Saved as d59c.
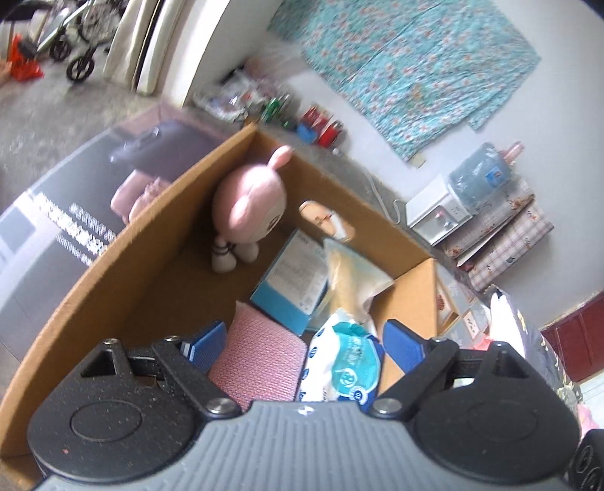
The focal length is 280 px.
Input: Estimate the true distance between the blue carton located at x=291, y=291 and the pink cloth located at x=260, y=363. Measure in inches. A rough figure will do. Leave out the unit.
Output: 4
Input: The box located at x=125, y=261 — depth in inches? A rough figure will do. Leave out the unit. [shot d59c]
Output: 6
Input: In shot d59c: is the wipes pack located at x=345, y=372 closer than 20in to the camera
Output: yes
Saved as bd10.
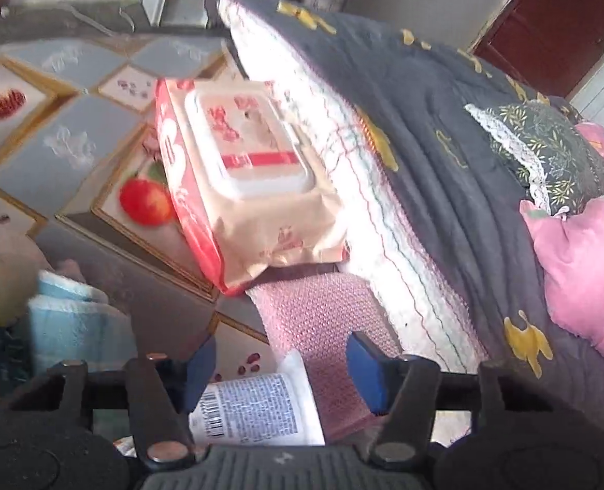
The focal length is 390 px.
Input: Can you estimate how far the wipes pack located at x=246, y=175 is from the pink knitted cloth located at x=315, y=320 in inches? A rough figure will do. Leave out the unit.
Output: 4
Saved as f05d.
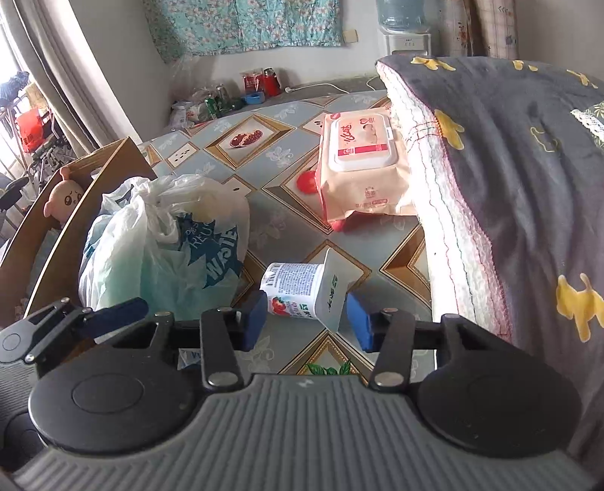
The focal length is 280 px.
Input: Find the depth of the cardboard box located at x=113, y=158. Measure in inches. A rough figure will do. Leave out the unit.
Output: 15
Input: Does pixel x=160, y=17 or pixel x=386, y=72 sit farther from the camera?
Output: pixel x=160, y=17
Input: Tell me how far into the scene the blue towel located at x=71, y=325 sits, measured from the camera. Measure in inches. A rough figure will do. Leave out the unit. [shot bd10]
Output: 6
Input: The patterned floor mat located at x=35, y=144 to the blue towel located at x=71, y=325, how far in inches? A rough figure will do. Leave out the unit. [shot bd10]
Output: 8
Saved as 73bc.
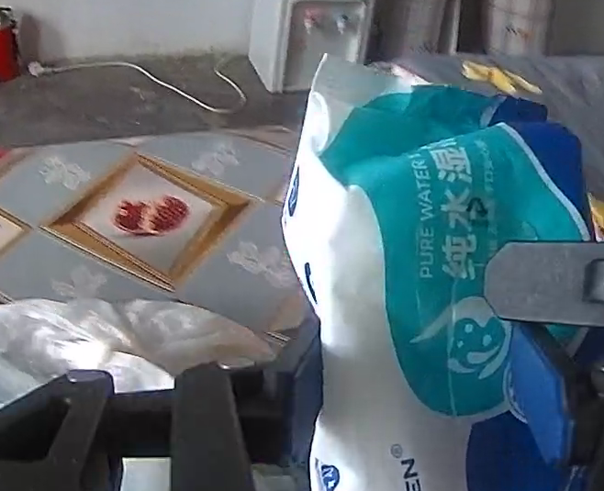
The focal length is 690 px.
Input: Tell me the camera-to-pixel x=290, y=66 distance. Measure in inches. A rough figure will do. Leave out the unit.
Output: 71
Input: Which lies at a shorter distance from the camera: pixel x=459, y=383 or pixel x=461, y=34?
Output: pixel x=459, y=383
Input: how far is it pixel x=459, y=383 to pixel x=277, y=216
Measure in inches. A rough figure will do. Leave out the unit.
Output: 17
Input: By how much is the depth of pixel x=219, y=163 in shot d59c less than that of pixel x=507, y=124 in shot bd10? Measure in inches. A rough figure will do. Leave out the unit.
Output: 10
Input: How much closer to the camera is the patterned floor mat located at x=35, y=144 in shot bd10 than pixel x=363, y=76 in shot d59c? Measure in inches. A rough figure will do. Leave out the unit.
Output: 46
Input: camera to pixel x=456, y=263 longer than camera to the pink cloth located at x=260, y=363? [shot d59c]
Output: yes
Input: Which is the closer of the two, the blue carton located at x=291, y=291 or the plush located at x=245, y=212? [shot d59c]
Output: plush
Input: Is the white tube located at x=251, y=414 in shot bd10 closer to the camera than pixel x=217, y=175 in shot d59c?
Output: yes
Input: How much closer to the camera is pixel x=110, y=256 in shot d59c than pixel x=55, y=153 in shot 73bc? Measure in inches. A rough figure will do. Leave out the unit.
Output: 19
